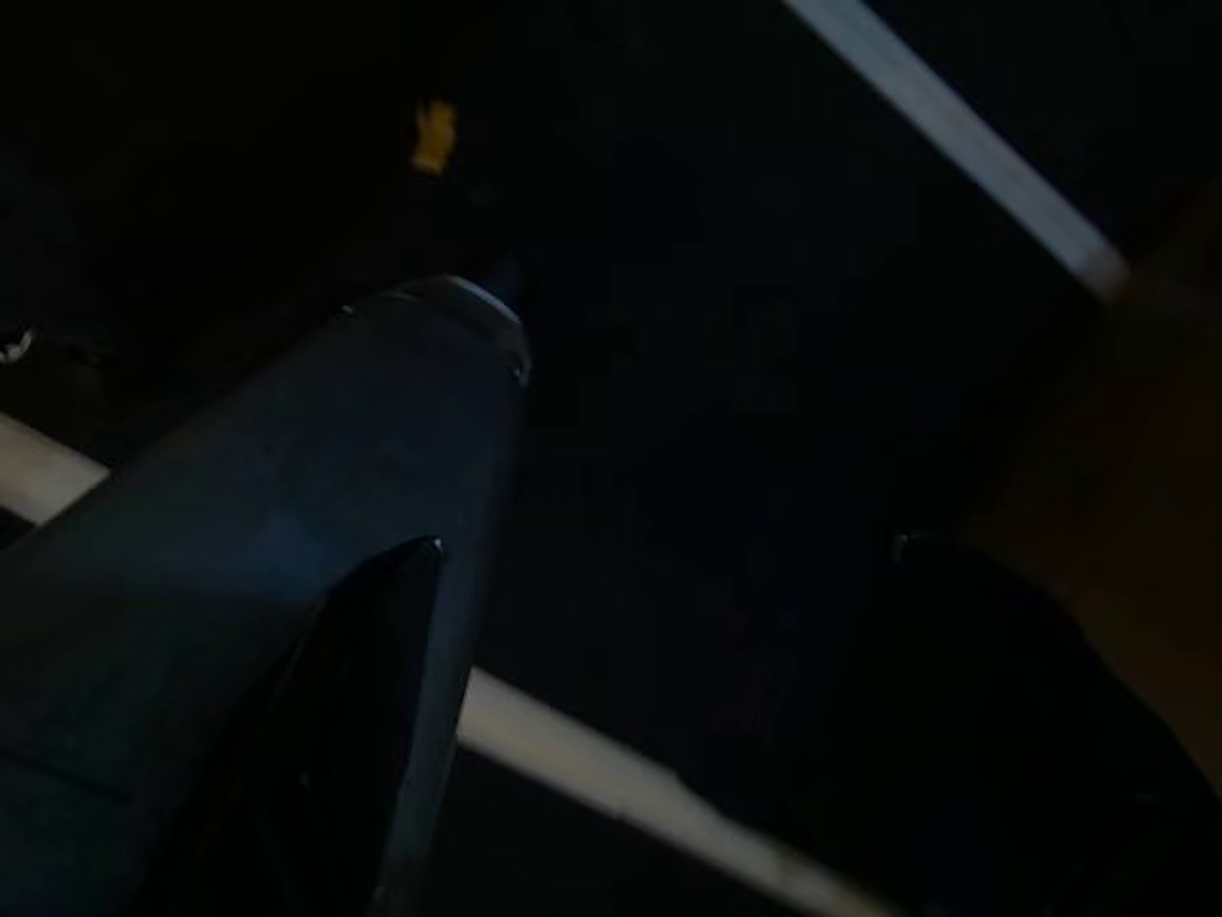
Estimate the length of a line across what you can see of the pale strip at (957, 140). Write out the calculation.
Actual size ≈ 3.7 cm
Edges: (945, 154), (979, 118)
Size in pixels = sqrt((979 - 945)^2 + (154 - 118)^2) = 50 px
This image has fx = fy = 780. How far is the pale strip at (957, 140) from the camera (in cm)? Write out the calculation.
Depth = focal length * actual size / size in pixels = 780 * 3.7 / 50 = 57.7 cm
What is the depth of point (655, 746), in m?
0.634
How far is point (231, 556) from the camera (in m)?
0.107
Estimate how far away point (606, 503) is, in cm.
59.8
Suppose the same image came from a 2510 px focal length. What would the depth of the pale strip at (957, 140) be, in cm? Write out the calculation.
Depth = focal length * actual size / size in pixels = 2510 * 3.7 / 50 = 185.7 cm
